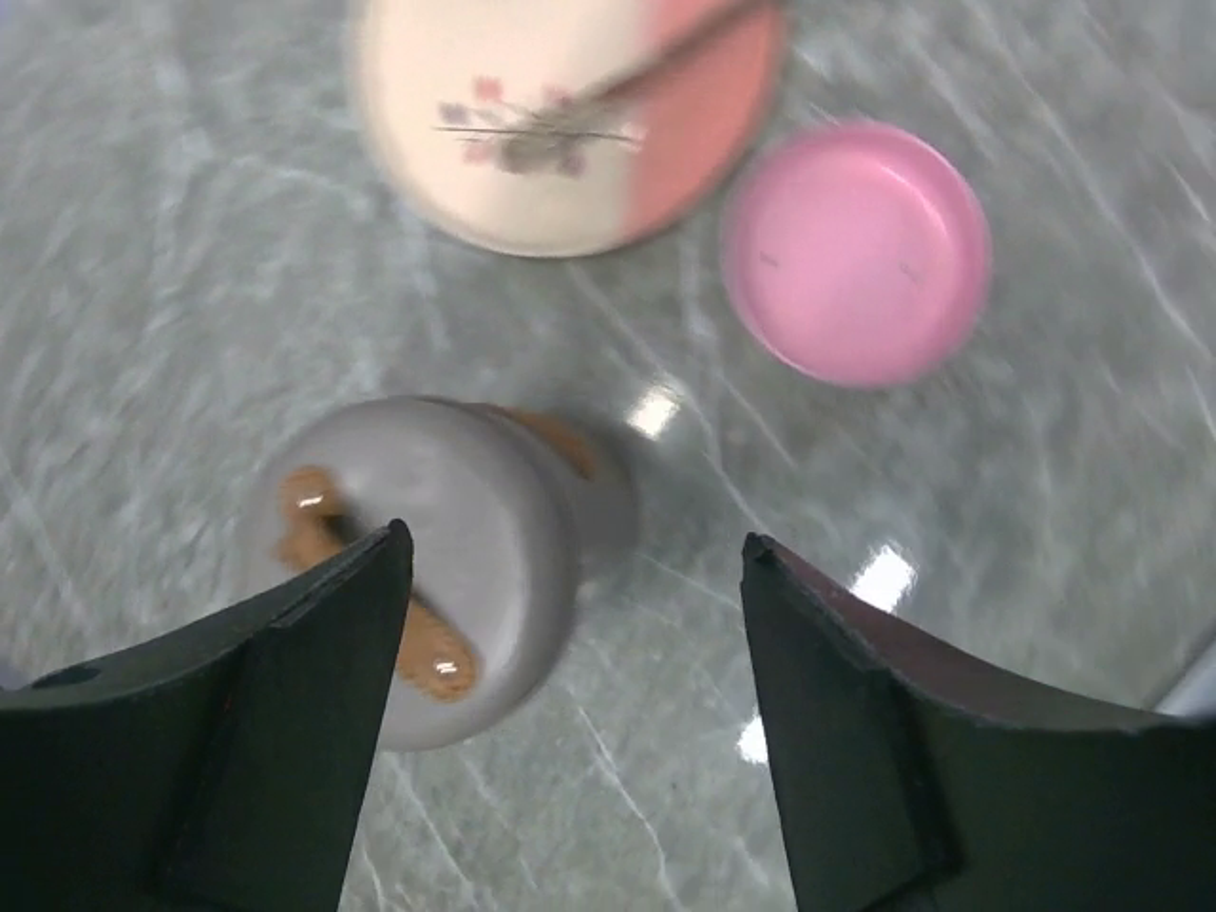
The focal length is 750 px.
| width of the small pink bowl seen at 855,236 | 0.113 meters. |
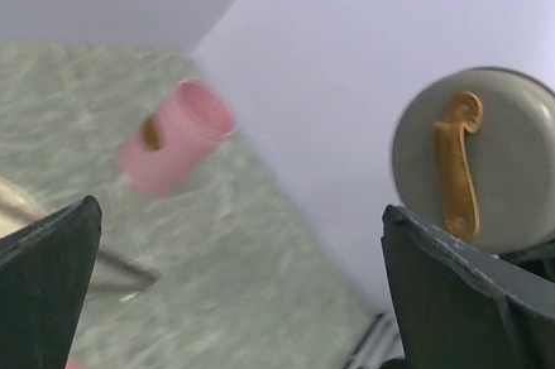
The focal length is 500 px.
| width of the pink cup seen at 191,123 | 0.095 meters. |
